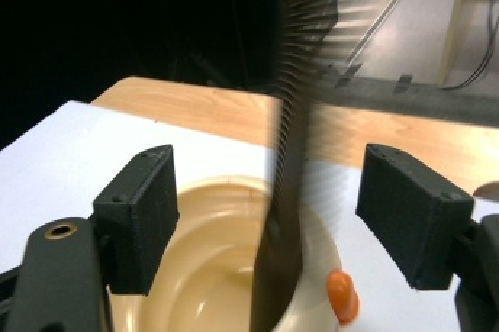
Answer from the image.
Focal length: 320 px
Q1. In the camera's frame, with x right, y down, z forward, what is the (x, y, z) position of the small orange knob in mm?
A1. 33, 42, 108

